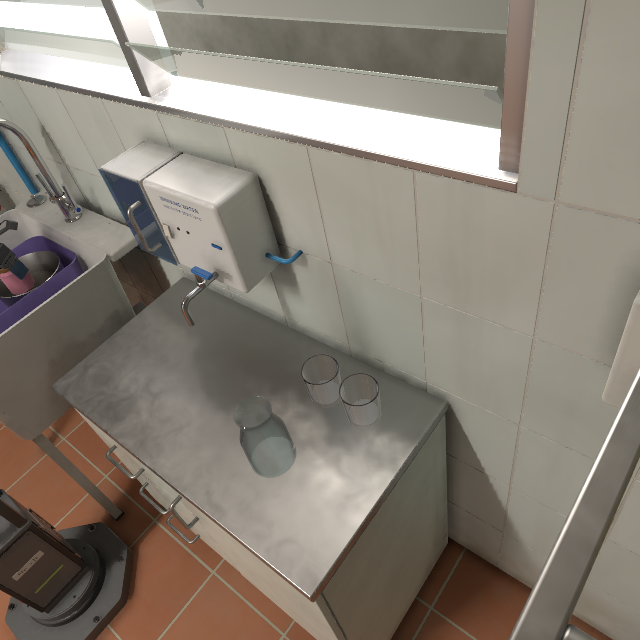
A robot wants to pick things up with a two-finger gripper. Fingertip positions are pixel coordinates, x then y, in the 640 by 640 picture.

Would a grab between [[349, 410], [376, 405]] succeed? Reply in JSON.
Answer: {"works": false, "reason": "too_narrow"}

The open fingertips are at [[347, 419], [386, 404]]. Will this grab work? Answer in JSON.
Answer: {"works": true}

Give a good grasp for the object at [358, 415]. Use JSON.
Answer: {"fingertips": [[343, 417], [386, 403]]}

